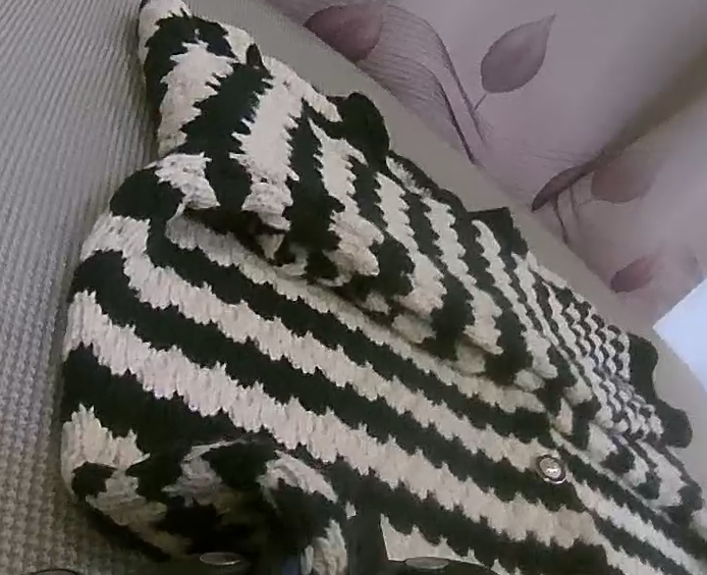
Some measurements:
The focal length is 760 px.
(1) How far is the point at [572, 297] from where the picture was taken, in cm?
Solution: 54.7
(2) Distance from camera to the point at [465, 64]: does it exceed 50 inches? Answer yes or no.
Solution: No.
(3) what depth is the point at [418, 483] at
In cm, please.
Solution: 25.4
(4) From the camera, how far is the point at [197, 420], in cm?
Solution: 19.2
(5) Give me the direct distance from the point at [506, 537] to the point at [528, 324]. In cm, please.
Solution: 13.8
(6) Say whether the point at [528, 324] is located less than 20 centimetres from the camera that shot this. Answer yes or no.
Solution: No.
